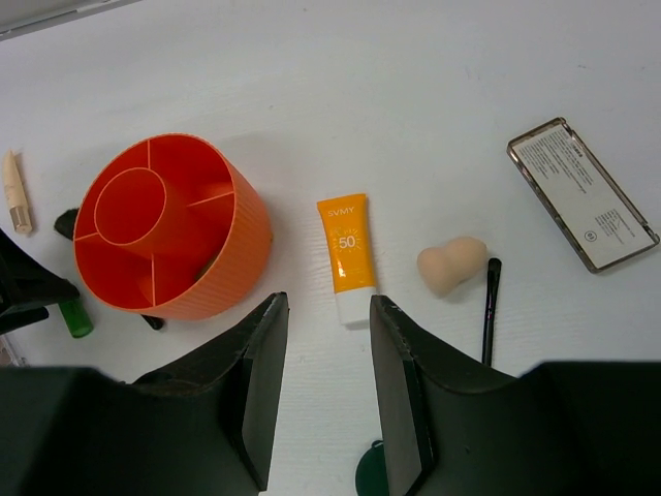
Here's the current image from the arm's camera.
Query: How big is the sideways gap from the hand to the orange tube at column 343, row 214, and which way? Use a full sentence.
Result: Centering the tool tip on the orange tube at column 343, row 214 calls for a sideways translation of 0.013 m to the right.
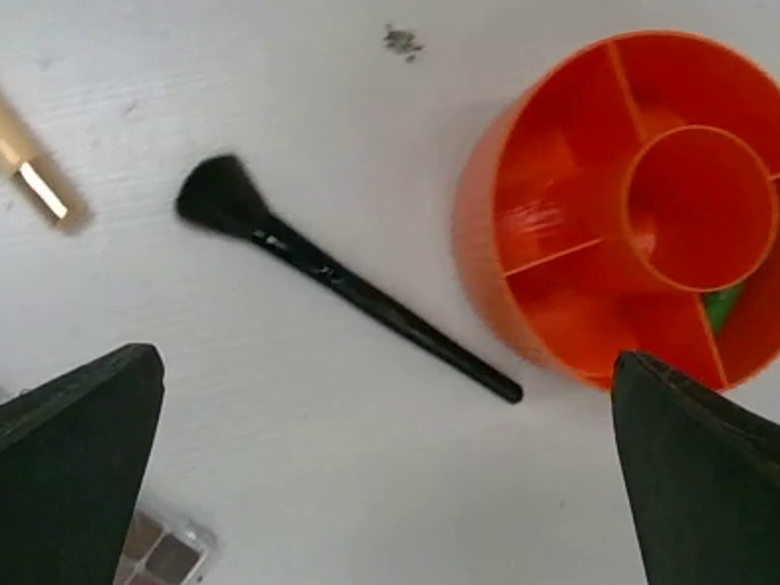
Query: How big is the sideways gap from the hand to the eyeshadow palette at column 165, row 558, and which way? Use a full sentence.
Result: Centering the tool tip on the eyeshadow palette at column 165, row 558 calls for a sideways translation of 0.106 m to the left.
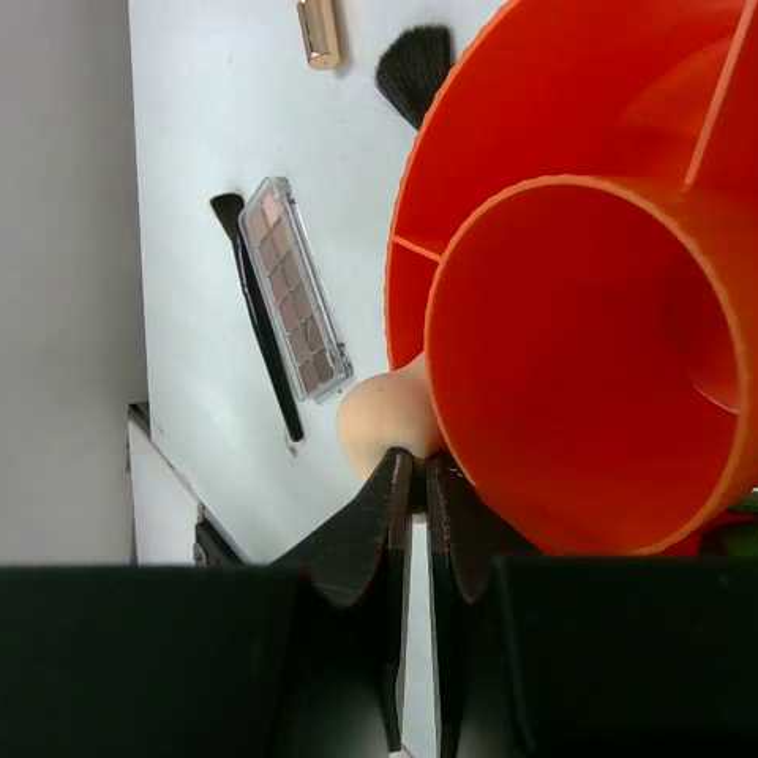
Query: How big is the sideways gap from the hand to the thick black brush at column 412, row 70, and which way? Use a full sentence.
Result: Centering the tool tip on the thick black brush at column 412, row 70 calls for a sideways translation of 0.004 m to the left.
